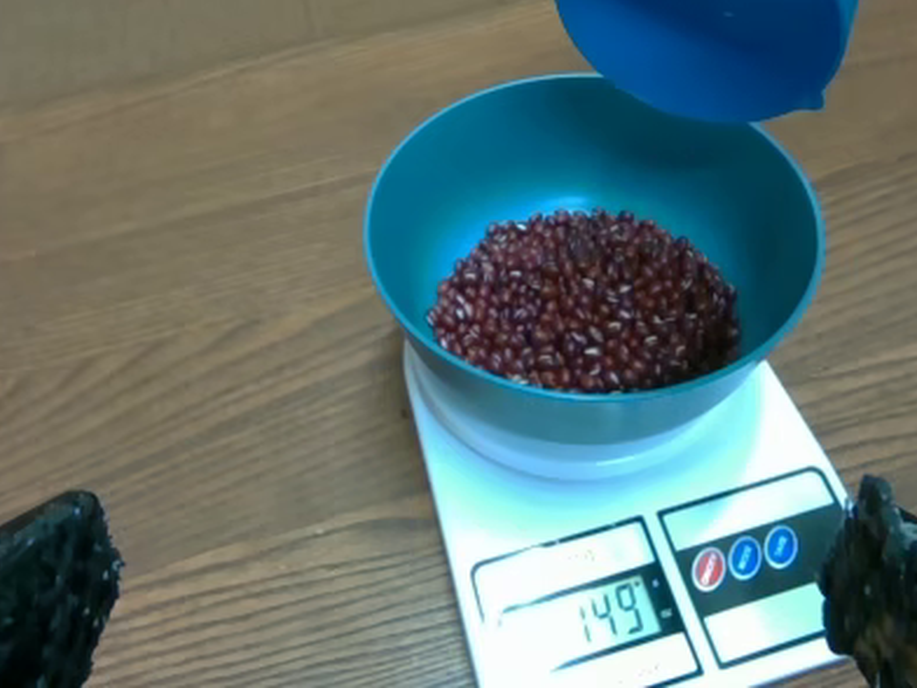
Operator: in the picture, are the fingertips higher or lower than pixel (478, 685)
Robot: higher
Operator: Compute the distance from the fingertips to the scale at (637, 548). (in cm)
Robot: 20.6
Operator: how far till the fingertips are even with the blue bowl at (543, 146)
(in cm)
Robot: 27.3
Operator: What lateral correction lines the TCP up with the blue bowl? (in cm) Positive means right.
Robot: 2.7
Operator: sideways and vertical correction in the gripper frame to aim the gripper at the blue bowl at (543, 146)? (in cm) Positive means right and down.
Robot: (2.7, 3.3)
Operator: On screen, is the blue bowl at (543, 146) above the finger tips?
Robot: yes
